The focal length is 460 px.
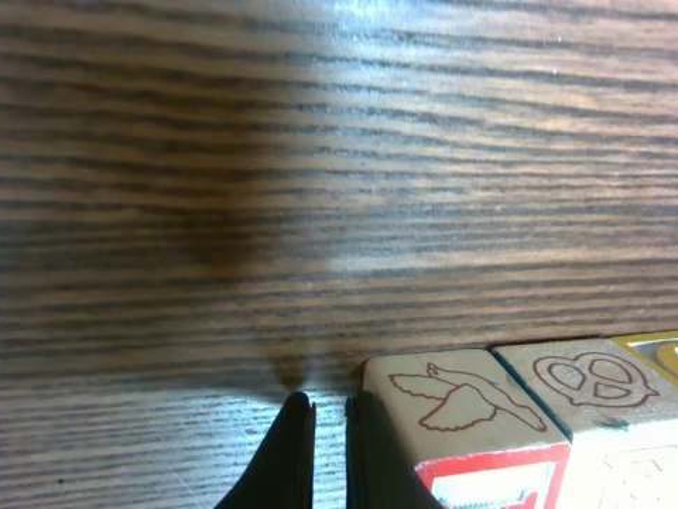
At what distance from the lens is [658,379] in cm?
9.9

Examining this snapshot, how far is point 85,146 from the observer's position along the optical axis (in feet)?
0.245

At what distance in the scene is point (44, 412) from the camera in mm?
90

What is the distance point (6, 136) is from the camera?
7.2cm

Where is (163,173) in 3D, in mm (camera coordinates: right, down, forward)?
(-31, -14, 79)

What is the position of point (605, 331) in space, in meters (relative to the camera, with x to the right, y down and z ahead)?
(0.065, 0.019, 0.113)

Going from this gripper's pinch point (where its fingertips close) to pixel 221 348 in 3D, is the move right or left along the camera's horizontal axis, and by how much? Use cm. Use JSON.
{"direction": "left", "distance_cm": 2.1}

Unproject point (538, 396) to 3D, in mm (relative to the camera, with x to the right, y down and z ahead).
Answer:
(40, 28, 92)

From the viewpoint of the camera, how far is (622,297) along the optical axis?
0.360 feet

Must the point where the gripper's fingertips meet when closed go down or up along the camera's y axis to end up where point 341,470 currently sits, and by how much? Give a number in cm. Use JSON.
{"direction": "down", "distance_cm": 1.9}

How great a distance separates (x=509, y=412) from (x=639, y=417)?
0.96 inches

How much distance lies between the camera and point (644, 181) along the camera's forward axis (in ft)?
0.326

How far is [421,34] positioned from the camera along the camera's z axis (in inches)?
3.12

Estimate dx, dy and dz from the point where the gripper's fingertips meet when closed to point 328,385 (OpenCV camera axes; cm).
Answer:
(0.1, -0.5, 0.7)

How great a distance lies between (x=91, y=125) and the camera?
74 mm

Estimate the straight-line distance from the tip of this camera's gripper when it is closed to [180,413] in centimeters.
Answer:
3.1

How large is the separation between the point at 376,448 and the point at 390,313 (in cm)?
3.4

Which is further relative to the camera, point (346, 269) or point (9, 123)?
point (346, 269)

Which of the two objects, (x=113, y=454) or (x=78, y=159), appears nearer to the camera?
(x=78, y=159)

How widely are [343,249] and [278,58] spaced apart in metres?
0.037

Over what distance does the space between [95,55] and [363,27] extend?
43 mm

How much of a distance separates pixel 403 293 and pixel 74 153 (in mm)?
67

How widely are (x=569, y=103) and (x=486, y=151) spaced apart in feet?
0.061

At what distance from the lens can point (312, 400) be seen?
103 millimetres
